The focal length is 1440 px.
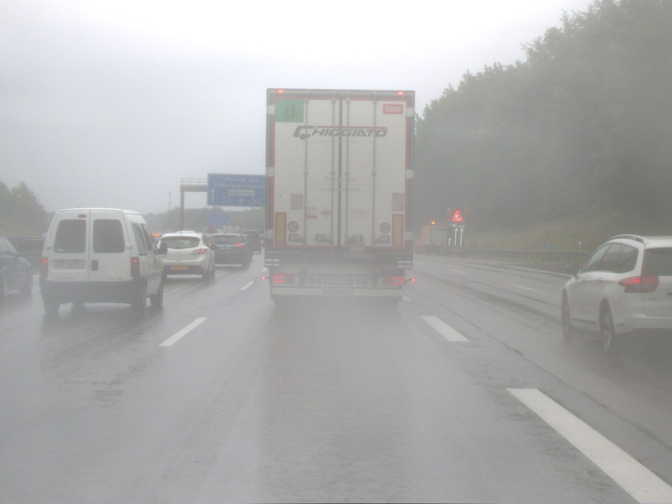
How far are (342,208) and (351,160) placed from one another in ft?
2.80

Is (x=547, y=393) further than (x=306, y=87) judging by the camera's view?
No

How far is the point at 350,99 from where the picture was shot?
24.9 metres

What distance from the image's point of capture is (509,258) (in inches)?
976

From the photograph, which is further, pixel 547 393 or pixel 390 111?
pixel 390 111

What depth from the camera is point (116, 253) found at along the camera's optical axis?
2488 cm

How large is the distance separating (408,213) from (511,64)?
3107 millimetres

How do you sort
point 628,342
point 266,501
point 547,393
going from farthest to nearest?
point 266,501 → point 628,342 → point 547,393

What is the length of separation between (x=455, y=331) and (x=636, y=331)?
567 centimetres

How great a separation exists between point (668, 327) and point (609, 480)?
7.15 metres

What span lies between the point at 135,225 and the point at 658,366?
38.2 feet

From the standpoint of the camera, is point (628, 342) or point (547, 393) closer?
point (547, 393)

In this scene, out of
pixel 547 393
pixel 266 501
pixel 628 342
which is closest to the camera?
pixel 547 393

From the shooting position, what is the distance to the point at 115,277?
24896 millimetres

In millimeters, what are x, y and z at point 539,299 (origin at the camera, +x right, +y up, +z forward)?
(3506, -814, 24761)

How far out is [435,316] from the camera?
2488 centimetres

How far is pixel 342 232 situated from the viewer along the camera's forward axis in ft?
81.8

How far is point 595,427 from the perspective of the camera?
11221 millimetres

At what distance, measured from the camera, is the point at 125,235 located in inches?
982

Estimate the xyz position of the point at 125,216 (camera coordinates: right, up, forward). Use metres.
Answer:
(-3.64, 0.62, 24.97)

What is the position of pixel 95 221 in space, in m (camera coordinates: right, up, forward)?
(-4.14, 0.53, 24.88)

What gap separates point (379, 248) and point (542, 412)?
506 inches

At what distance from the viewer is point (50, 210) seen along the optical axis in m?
24.9
